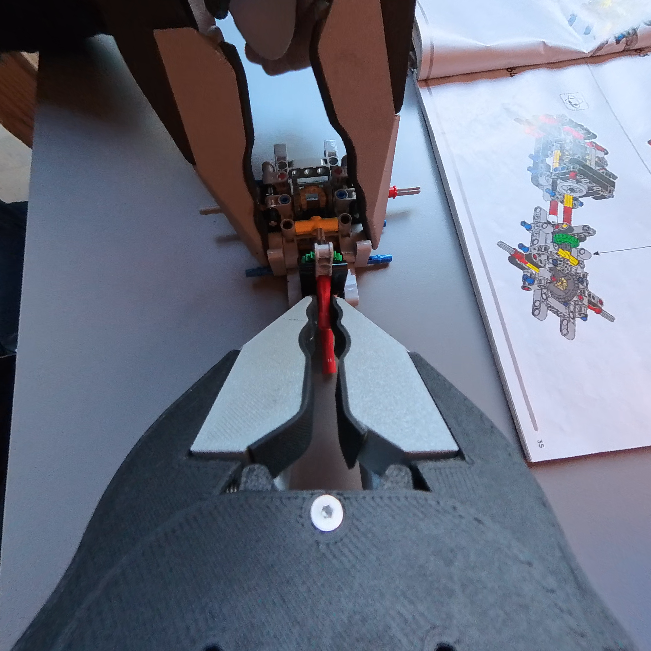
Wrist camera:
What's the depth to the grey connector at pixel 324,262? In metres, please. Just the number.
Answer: 0.132
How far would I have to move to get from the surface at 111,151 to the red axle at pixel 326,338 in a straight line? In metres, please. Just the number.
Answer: 0.215
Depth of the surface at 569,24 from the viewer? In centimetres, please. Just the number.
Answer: 19.9
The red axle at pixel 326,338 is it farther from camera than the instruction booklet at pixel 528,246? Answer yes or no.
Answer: No.
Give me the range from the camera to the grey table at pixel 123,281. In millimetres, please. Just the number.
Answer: 173
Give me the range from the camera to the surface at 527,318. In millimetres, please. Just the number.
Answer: 155
